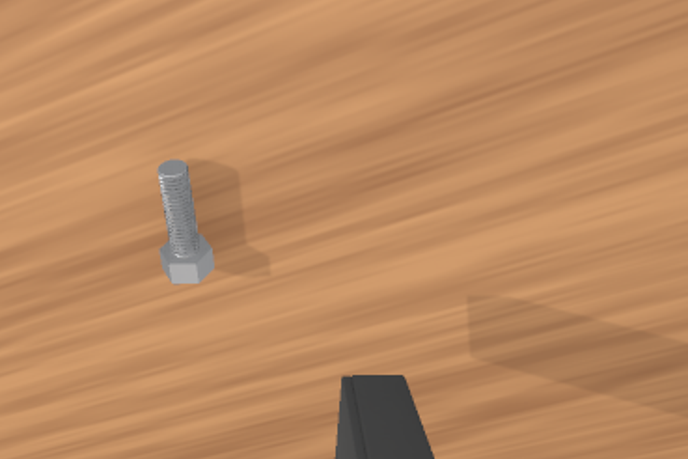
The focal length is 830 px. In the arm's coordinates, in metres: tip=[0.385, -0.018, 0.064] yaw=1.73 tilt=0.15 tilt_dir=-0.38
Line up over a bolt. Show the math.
Bolt: at (183, 228)
Where the gripper would land: (200, 187)
Gap right in the picture ≈ -0.003 m
Gap up in the picture ≈ -0.005 m
Picture right, in the arm's axes = (cos(yaw), sin(yaw)) = (cos(1.73), sin(1.73)) = (-0.159, 0.987)
Picture up, in the arm's axes = (-sin(yaw), cos(yaw)) = (-0.987, -0.159)
Move = gap right × picture right + gap up × picture up = -0.003 × (-0.159, 0.987) + (-0.005) × (-0.987, -0.159) = (0.005, -0.002) m
Target = tip + move = (0.385, -0.018) + (0.005, -0.002) = (0.390, -0.020) m
Distance to move = √(0.005² + (-0.002)²) = 0.005 m
Already lined up (within 0.02 m)? 0.005 < 0.02, so yes
